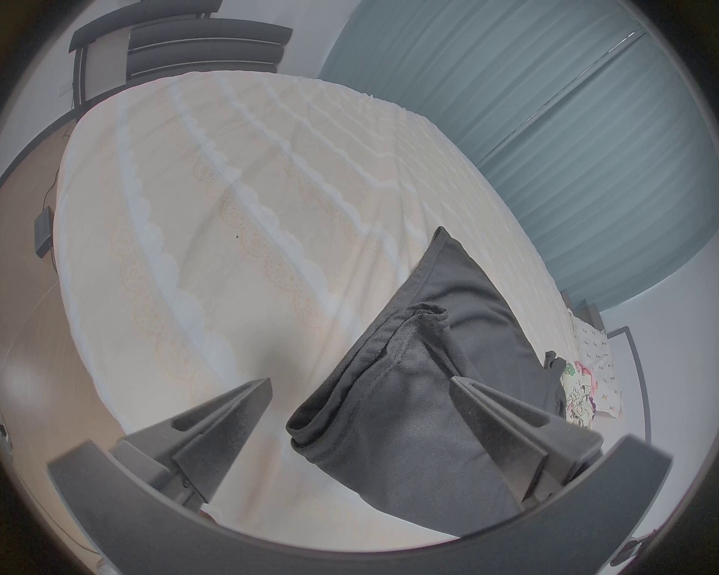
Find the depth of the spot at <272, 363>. 9.8 centimetres
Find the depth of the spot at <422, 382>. 13.2 centimetres
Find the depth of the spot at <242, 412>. 6.2 centimetres
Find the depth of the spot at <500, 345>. 21.8 centimetres
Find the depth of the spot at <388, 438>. 10.3 centimetres
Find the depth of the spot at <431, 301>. 17.5 centimetres
